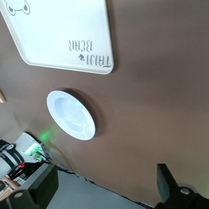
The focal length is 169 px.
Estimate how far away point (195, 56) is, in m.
0.325
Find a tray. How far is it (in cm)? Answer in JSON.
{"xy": [61, 35], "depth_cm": 45.8}
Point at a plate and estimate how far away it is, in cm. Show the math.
Position in the image: (71, 115)
Opposite edges: (49, 93), (93, 137)
Span in the image = √((93 − 49)² + (137 − 93)²) = 62 px
Actual span ≈ 22.0 cm
Distance from the camera = focal length × actual span / span in the image = 169 × 22.0 / 62 = 60.0 cm
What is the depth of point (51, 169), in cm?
13.6
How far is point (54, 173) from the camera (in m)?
0.140
